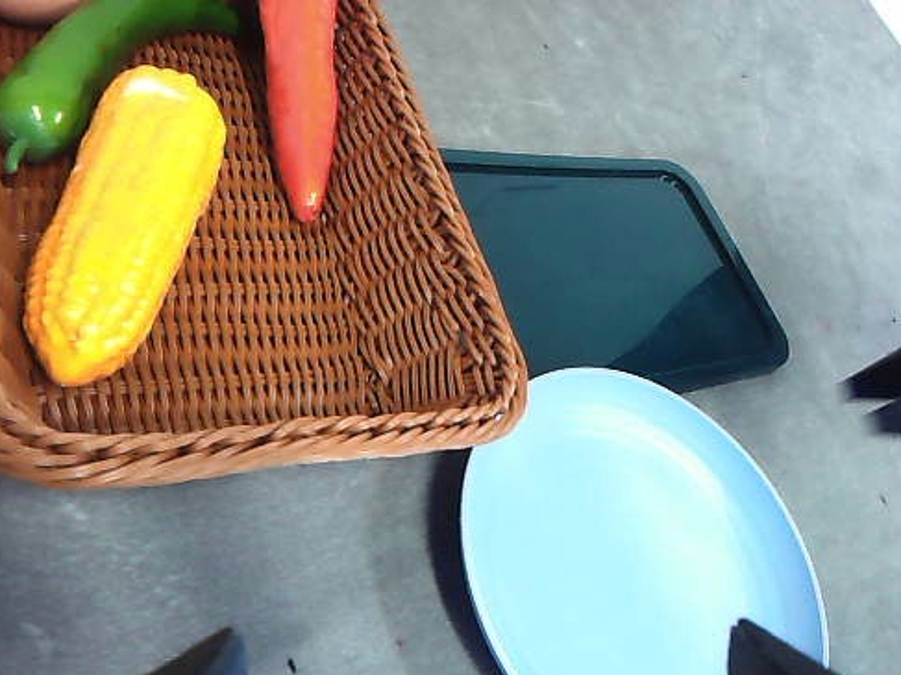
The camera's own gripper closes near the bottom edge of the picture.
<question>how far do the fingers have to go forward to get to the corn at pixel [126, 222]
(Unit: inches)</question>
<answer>roughly 7.4 inches</answer>
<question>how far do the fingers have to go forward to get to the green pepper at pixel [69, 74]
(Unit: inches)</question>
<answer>roughly 9.6 inches</answer>
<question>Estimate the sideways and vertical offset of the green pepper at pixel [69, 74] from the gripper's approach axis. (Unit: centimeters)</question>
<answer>left: 16.0 centimeters, up: 9.1 centimeters</answer>
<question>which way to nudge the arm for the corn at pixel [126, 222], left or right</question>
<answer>left</answer>
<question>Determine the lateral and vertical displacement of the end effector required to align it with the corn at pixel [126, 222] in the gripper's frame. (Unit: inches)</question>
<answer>left: 4.8 inches, up: 1.6 inches</answer>
